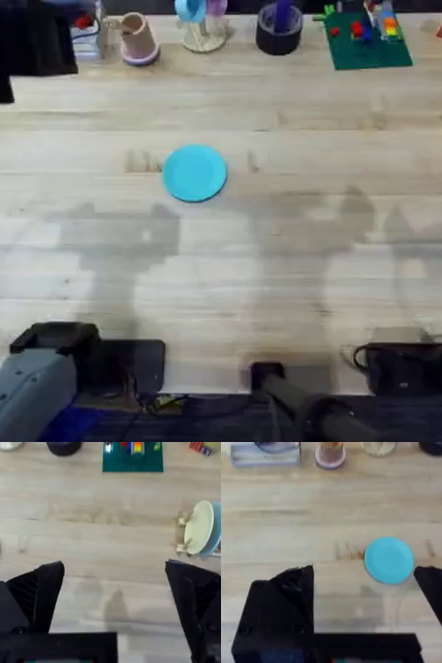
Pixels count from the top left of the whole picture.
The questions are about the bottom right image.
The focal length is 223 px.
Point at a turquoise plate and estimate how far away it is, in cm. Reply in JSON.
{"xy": [388, 560], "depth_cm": 53.1}
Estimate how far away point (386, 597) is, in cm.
51.5
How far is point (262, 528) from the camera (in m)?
0.56
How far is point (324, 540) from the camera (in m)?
0.55
